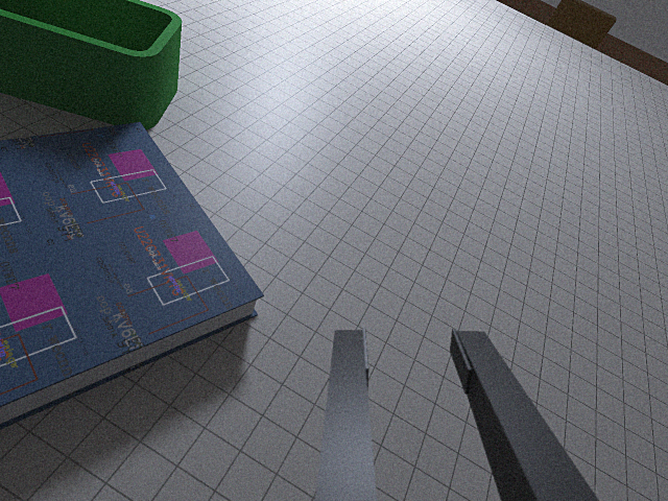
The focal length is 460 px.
What is the Euclidean distance between the tray at (x=91, y=63) and the spot at pixel (x=109, y=12), in inches? A rough figure will do. Reply in plain English. The Euclidean distance from the tray at (x=91, y=63) to the spot at pixel (x=109, y=12) measures 2 inches.
Could you estimate how far the tray at (x=91, y=63) is from the camera, in inches? A rough figure will do. Reply in plain English. The range from the camera to the tray at (x=91, y=63) is 9 inches.
Compute the depth of the spot at pixel (x=44, y=188) in camera coordinates. Use inches. A rough figure will do. Reply in plain English. From the viewpoint of this photo, the spot at pixel (x=44, y=188) is 8 inches away.
The spot at pixel (x=450, y=78) is how far from the camera, in inches? A rough figure will do. Reply in plain English. Along the camera's viewing axis, the spot at pixel (x=450, y=78) is 18 inches out.
nearer the camera? the spot at pixel (x=579, y=145) or the spot at pixel (x=208, y=175)
Reply in plain English. Out of the spot at pixel (x=579, y=145) and the spot at pixel (x=208, y=175), closest to the camera is the spot at pixel (x=208, y=175).
Looking at this photo, what's the depth of the spot at pixel (x=109, y=12), in inches? A rough figure will do. Reply in plain English. Looking through the camera, the spot at pixel (x=109, y=12) is about 11 inches away.
What depth does the camera see the spot at pixel (x=48, y=20) at, in inches? A rough figure will do. Reply in plain English. In this image, the depth of the spot at pixel (x=48, y=20) is roughly 11 inches.
7 inches — is the spot at pixel (x=329, y=211) closer than that to the camera? Yes or no? No.
